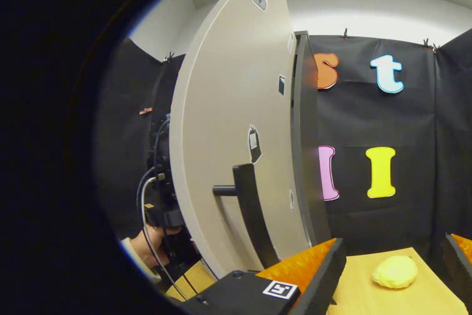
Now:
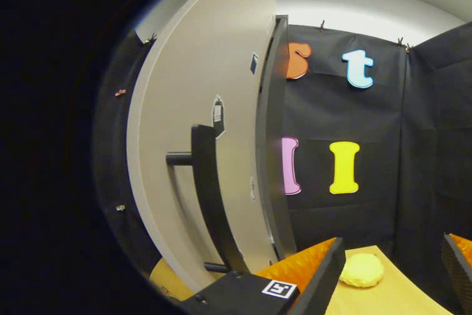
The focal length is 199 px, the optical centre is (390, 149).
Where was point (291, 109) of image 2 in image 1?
[325, 118]
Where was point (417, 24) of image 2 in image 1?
[442, 24]
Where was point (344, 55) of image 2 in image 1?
[372, 62]
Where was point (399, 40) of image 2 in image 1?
[425, 42]
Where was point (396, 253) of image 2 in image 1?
[431, 254]
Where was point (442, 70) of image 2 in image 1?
[471, 70]
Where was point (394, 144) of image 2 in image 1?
[430, 147]
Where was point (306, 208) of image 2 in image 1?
[344, 212]
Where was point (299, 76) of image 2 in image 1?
[330, 86]
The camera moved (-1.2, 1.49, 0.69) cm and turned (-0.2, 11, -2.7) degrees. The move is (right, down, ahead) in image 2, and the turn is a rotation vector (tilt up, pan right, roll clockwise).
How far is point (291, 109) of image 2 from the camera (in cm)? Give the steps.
Same point in image 1: (325, 118)
Lens distortion: too large to triangulate
Estimated depth ≈ 78.0 cm
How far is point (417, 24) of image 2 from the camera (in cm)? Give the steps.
Same point in image 1: (442, 24)
Lens distortion: too large to triangulate
Estimated depth ≈ 116.4 cm
